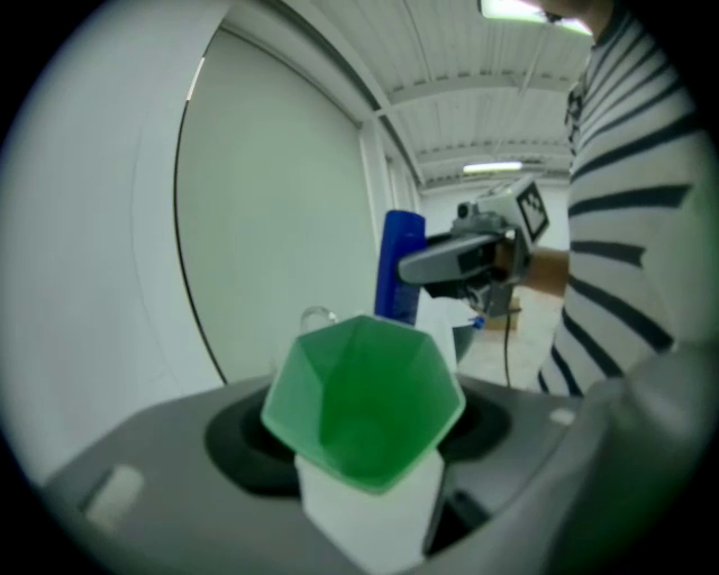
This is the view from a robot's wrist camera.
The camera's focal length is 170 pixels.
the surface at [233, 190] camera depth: 47.5 centimeters
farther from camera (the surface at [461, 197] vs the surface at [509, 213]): The surface at [461, 197]
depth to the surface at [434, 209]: 423.1 centimeters
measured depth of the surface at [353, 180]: 131.7 centimeters
